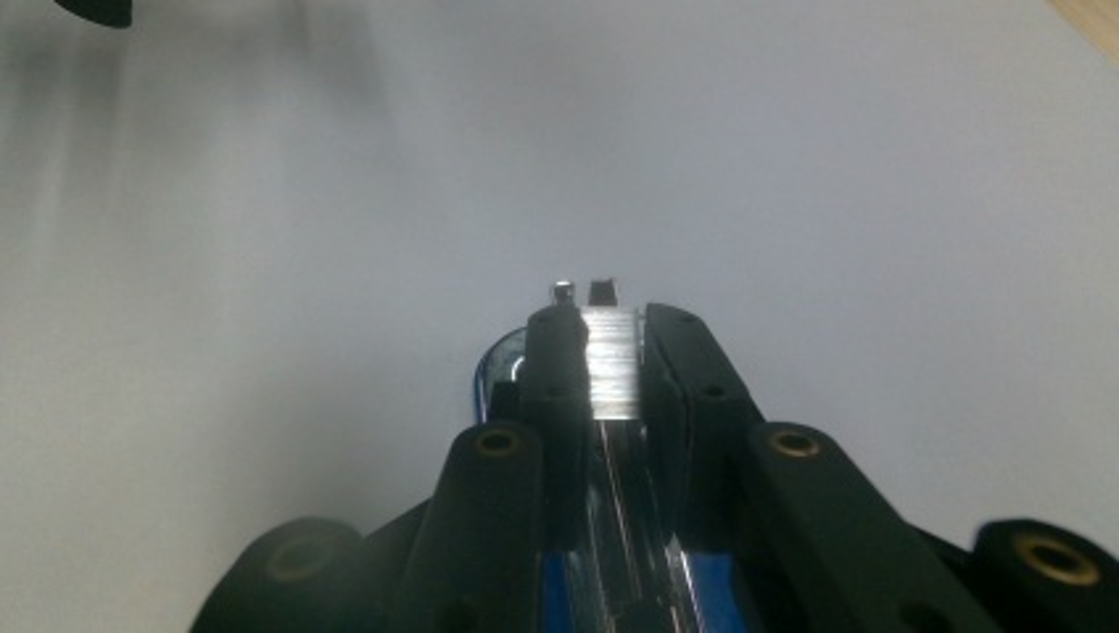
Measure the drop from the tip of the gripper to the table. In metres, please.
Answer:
0.05 m
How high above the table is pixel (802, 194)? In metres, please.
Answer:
0.00 m
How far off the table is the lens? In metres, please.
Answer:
0.15 m
